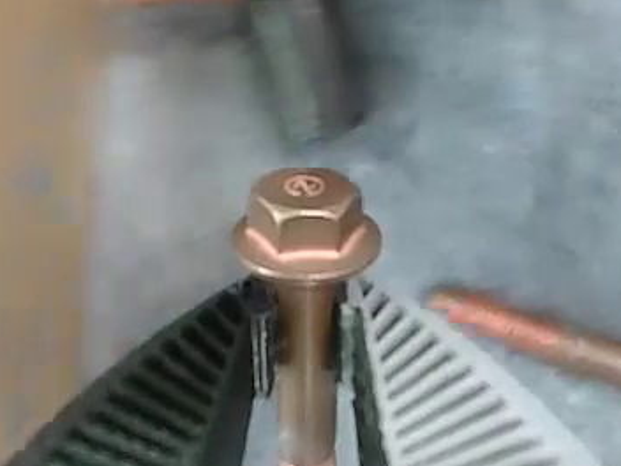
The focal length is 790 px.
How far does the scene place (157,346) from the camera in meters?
0.109

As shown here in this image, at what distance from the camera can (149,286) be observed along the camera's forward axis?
0.190 m

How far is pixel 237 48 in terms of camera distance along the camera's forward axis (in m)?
0.162

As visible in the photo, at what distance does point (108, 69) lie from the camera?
0.170 metres

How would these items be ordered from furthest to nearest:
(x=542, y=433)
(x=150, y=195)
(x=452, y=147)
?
(x=150, y=195)
(x=452, y=147)
(x=542, y=433)

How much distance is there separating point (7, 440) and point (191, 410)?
0.104 metres

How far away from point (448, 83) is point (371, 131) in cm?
1.9

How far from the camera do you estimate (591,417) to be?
7.00 inches

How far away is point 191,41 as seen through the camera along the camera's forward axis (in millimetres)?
164

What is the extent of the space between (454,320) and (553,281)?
2.2 cm

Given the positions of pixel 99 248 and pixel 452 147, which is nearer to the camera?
pixel 452 147

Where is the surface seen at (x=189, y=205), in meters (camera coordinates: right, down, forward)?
(-0.027, -0.006, 0.179)

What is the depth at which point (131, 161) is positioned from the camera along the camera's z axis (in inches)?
7.01

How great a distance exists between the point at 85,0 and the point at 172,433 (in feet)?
0.332

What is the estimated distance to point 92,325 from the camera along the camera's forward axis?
0.654 feet

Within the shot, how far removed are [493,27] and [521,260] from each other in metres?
0.049

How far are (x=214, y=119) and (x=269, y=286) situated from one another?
5.7 centimetres

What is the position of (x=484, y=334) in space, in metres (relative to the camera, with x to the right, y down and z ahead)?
(0.037, 0.021, 0.171)

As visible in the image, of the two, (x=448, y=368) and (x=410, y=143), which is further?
(x=410, y=143)

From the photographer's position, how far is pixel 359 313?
118 millimetres

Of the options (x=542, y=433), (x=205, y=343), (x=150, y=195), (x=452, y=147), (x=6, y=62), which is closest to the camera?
(x=542, y=433)

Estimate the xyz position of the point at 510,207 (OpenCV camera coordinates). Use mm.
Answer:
(41, -5, 163)

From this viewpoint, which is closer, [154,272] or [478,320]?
[478,320]
